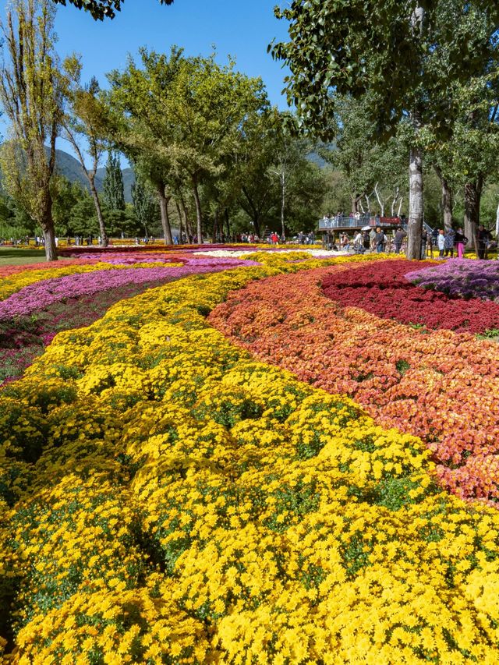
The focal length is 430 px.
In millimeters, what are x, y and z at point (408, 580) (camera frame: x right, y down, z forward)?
(984, 1530, 2637)

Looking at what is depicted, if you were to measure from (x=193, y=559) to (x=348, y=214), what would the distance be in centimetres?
8212

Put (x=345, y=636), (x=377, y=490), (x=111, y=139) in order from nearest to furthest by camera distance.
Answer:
(x=345, y=636) → (x=377, y=490) → (x=111, y=139)

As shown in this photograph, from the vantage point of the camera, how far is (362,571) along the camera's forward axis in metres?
2.79

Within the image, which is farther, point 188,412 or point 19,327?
point 19,327

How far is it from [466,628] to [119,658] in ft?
6.29

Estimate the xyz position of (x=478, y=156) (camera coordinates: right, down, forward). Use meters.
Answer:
(11.17, -8.60, 20.84)

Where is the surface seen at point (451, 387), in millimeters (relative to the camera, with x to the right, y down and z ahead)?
(2488, 681, 5254)

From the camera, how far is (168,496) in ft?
12.0

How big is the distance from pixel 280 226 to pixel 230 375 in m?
66.9

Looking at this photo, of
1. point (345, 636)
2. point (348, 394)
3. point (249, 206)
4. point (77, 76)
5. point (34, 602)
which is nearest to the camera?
point (345, 636)

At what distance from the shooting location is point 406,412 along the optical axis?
4910 millimetres

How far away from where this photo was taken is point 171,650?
2.42m

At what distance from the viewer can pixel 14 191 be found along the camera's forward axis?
89.2ft

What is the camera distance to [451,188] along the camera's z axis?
31891 mm

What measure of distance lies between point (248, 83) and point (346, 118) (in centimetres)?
977

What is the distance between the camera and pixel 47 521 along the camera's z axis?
142 inches

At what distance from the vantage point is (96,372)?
6.72 metres

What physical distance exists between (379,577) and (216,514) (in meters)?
1.30

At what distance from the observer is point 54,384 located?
637 cm

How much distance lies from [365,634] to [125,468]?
2979mm

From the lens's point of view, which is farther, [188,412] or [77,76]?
[77,76]

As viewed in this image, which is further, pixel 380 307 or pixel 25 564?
pixel 380 307
